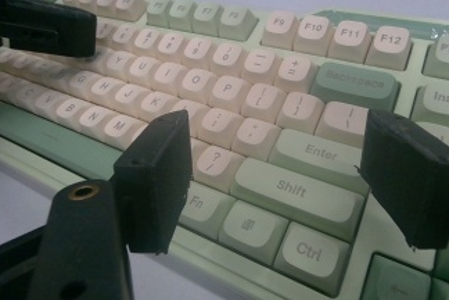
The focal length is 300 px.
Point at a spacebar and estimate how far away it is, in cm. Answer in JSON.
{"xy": [58, 143], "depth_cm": 15.1}
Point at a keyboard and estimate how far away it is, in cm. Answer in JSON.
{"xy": [277, 77], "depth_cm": 14.4}
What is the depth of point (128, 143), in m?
0.143
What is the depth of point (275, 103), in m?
0.138
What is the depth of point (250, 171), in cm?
12.1
